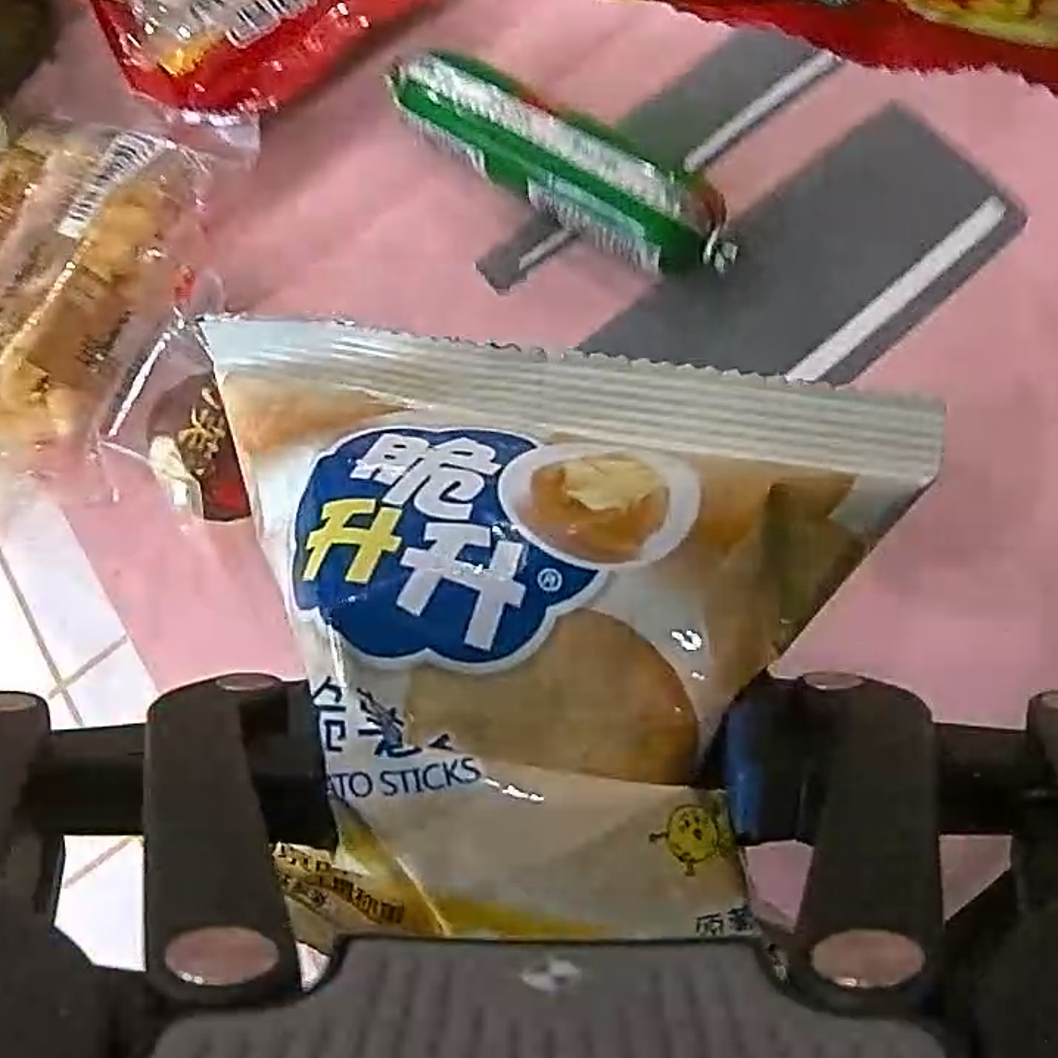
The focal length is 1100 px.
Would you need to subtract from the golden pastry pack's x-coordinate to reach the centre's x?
no

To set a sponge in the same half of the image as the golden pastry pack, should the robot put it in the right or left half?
left

